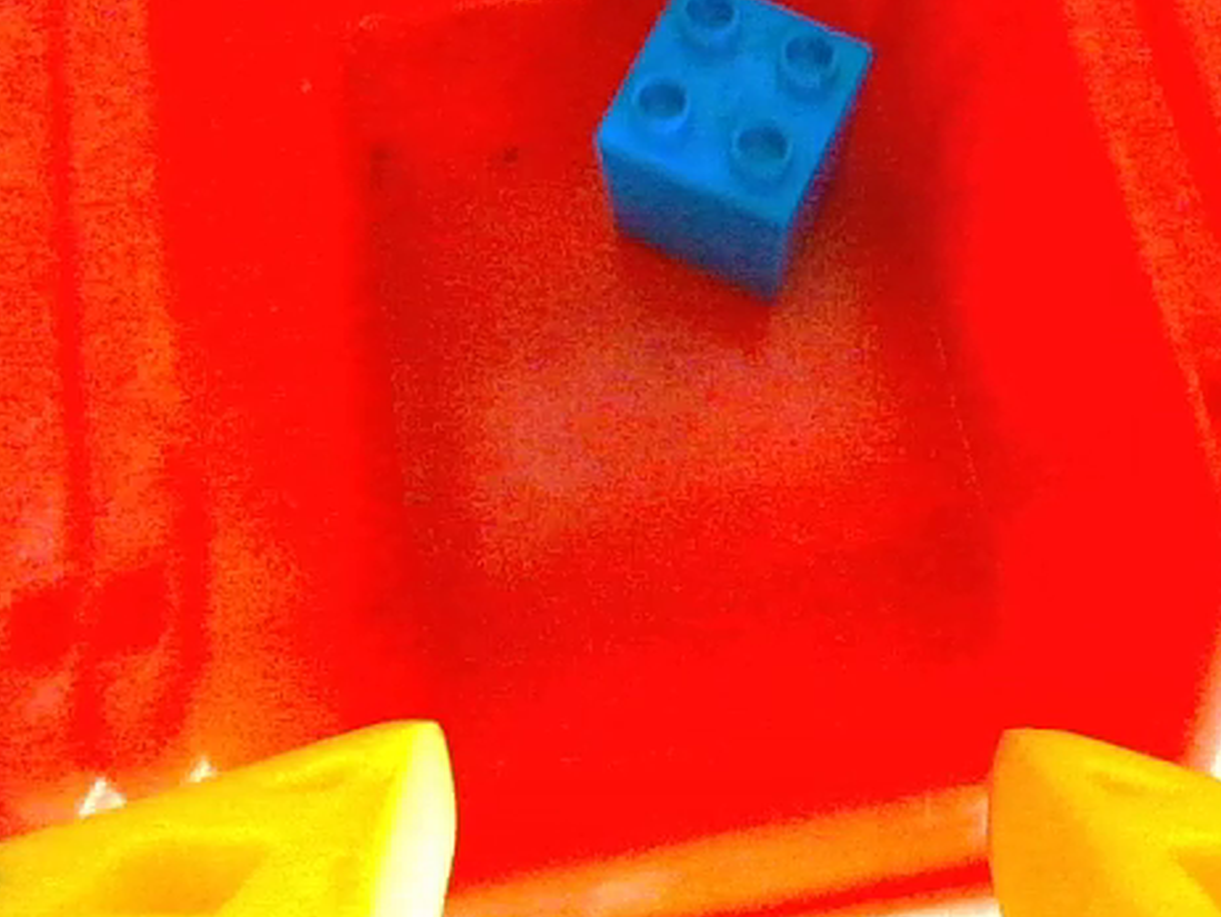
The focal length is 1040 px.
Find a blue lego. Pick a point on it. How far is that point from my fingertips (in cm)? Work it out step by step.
Where the fingertips would meet: pixel (720, 779), depth ≈ 9.4 cm
Blue lego: pixel (733, 107), depth ≈ 15.3 cm
Ahead = object depth - fingertip depth = 15.3 - 9.4 = 5.9 cm
Right of the fingertips ≈ 0.2 cm
Down from the fingertips ≈ -7.7 cm
Straight-line distance = √(ahead² + right² + down²) = √(5.9² + 0.2² + (-7.7)²) = 9.7 cm
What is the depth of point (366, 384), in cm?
17.0
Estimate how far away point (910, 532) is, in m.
0.18
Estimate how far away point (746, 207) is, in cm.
15.1
